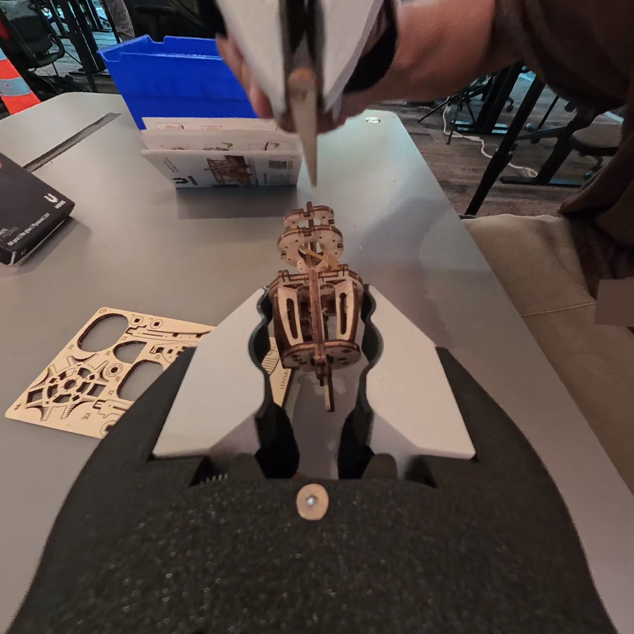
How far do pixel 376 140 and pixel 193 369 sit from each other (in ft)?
1.878

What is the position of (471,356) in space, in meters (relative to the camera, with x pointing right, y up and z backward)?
(0.123, -0.032, -0.212)

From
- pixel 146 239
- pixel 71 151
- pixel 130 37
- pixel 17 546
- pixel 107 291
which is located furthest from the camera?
pixel 130 37

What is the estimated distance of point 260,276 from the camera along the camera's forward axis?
25.8 cm

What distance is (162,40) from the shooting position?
4.993ft

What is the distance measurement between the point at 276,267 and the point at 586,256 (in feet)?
1.441

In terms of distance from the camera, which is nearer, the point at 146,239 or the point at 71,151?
the point at 146,239

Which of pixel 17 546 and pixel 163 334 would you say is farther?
pixel 163 334

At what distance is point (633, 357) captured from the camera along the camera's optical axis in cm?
28.8

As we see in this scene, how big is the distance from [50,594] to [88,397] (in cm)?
16.9

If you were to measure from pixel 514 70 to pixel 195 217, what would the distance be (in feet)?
10.074

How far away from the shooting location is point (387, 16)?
0.124m

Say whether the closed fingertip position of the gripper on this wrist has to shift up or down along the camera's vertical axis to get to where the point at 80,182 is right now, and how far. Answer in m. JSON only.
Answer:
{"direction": "up", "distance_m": 0.165}

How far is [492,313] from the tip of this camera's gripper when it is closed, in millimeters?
184

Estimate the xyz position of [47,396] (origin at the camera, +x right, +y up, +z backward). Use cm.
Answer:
(-17.4, -5.1, -17.1)

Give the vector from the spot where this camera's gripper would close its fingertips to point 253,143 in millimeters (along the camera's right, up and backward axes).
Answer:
(-71, 179, -143)

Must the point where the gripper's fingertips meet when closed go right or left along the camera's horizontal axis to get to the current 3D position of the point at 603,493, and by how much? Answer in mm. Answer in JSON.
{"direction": "right", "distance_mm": 168}

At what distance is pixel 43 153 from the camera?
1.324ft

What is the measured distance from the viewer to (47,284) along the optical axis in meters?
0.238

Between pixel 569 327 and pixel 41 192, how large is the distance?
1.960 feet

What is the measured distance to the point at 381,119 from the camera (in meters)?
0.595

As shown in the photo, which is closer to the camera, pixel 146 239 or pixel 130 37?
pixel 146 239

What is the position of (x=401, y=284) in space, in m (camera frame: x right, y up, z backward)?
(0.083, 0.032, -0.262)

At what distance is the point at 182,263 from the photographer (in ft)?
0.869

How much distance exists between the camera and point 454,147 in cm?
230.3

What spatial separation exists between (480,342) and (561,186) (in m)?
2.576

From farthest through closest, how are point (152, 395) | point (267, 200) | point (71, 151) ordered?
point (71, 151)
point (267, 200)
point (152, 395)
